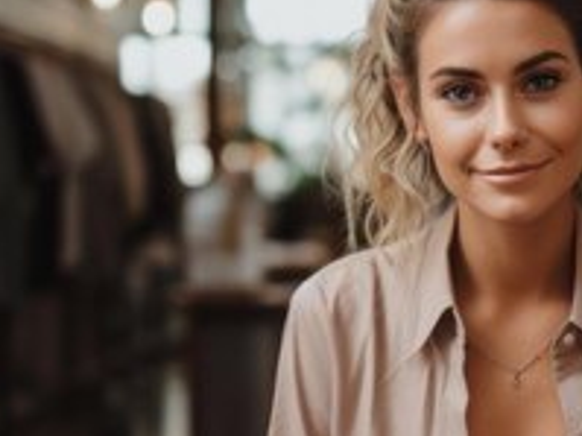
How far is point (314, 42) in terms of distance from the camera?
15.5 metres

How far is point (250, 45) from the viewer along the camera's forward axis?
1447cm

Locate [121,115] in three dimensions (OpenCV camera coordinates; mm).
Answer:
(-710, -429, 7877)

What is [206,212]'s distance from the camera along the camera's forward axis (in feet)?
20.5

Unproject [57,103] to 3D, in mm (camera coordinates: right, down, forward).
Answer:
(-819, -399, 6609)

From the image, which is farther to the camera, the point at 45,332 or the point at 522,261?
the point at 45,332

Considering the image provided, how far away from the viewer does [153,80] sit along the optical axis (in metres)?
13.0

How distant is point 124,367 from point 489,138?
24.8ft

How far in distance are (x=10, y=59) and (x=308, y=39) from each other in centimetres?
968

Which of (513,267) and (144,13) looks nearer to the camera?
(513,267)

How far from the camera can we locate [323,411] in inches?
64.7

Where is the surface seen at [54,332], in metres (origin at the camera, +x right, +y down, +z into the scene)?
(-1.04, 0.51, 8.25)

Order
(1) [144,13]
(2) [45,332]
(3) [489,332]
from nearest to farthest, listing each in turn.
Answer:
(3) [489,332], (2) [45,332], (1) [144,13]

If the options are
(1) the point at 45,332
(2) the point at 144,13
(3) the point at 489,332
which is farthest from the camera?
(2) the point at 144,13

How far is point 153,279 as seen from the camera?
10.2 metres

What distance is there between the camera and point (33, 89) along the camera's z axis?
6284 millimetres

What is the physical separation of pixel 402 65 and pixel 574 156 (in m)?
0.20

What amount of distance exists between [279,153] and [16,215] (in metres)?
3.10

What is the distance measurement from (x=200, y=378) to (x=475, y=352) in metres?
3.59

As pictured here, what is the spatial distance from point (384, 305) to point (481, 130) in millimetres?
203

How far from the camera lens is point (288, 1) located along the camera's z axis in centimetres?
1599

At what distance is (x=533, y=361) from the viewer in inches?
65.1
